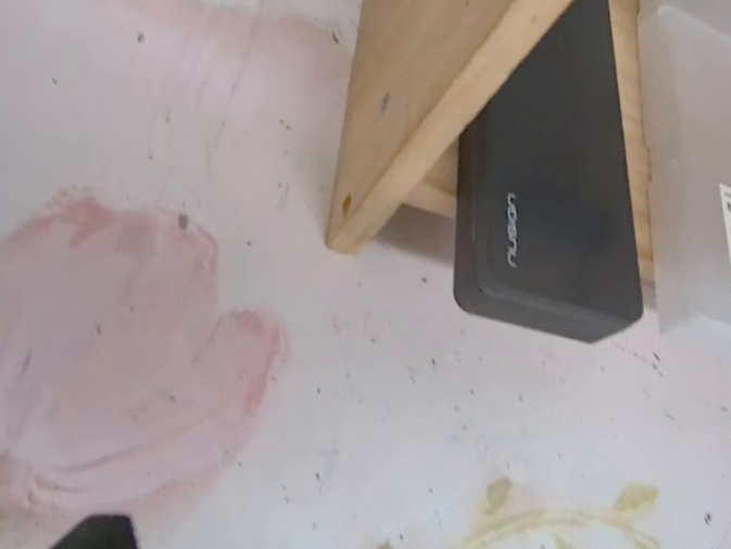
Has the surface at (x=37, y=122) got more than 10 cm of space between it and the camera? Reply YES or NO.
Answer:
YES
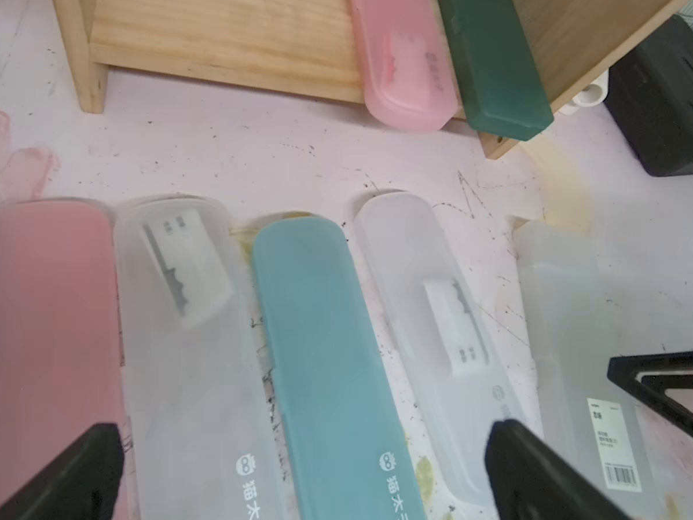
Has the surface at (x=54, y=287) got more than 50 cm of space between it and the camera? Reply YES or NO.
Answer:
NO
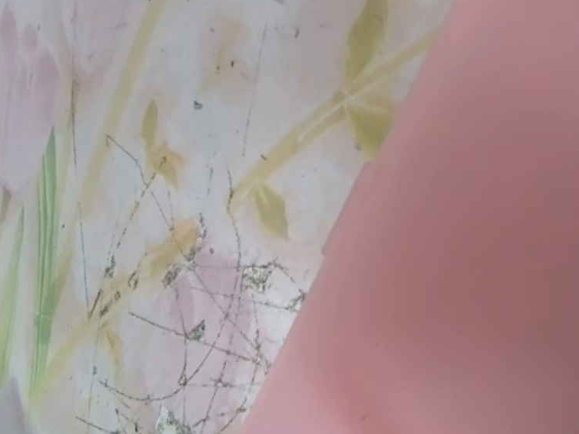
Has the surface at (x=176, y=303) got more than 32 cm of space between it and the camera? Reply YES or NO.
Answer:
NO
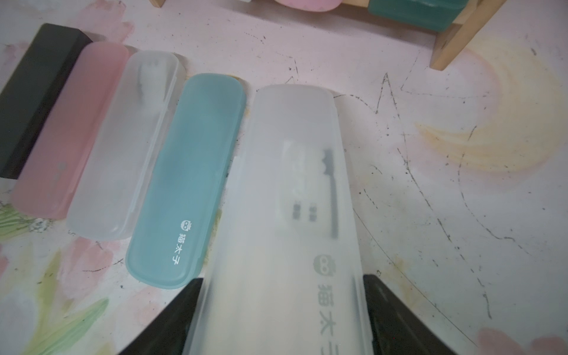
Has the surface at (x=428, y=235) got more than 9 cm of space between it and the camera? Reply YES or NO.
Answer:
YES
